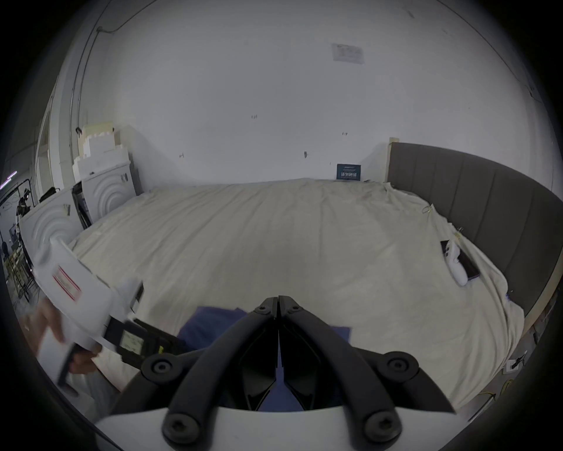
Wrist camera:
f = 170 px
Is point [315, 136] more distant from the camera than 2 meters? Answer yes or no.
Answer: No
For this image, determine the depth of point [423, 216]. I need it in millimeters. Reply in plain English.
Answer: The distance from the camera to point [423, 216] is 489 millimeters.
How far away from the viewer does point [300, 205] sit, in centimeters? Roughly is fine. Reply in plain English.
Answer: Measured from the camera, point [300, 205] is 66 centimeters away.
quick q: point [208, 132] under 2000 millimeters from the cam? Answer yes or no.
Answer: Yes
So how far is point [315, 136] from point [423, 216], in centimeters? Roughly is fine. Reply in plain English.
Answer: The real-world distance between point [315, 136] and point [423, 216] is approximately 81 centimeters.
